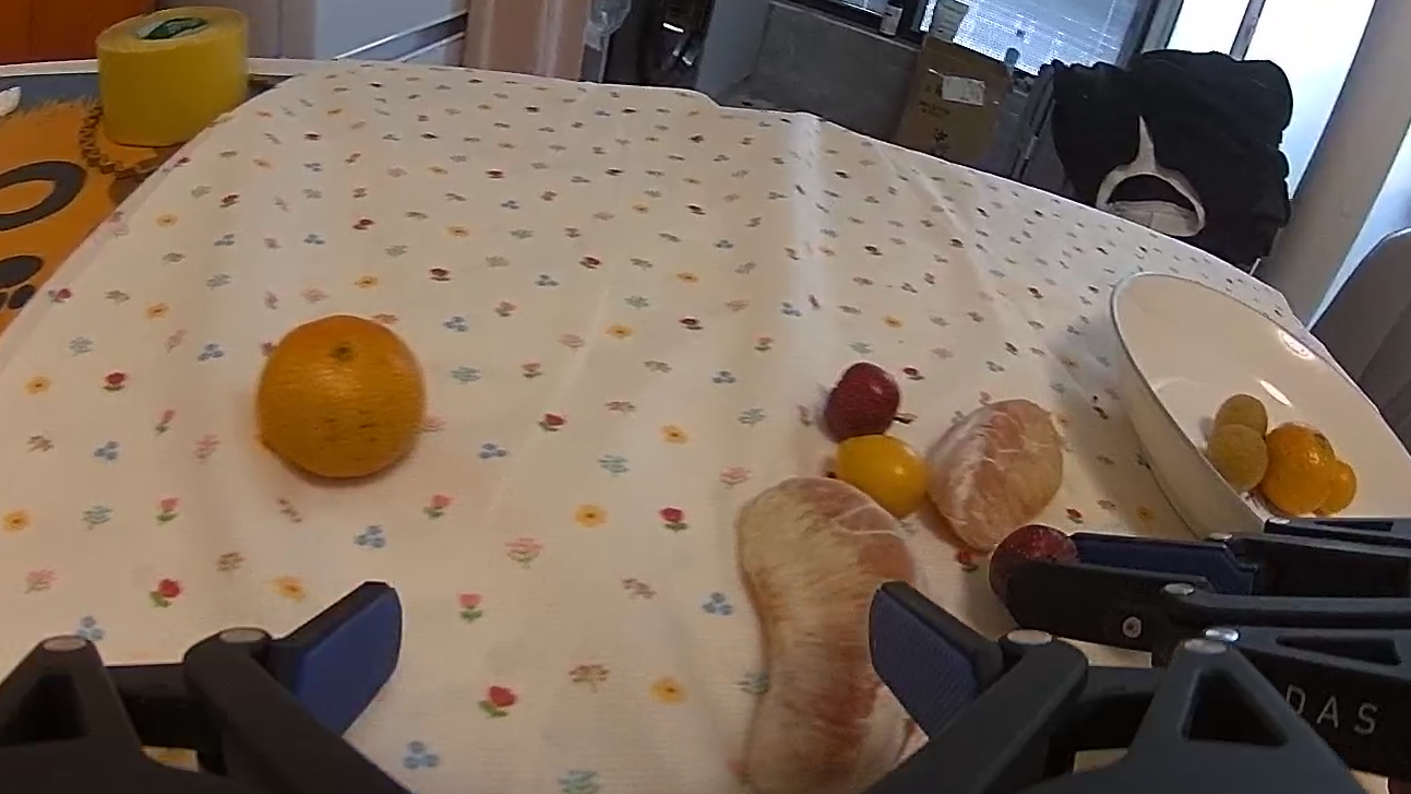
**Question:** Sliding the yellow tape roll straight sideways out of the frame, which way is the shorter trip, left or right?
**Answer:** left

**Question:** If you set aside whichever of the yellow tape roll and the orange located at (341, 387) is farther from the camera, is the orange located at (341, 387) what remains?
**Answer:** yes

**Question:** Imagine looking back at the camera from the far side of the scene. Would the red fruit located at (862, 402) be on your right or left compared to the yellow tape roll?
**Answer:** left

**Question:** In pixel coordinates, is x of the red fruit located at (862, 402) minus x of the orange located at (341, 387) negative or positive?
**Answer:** positive

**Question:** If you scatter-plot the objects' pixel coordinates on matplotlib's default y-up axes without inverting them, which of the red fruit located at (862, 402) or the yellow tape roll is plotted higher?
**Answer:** the red fruit

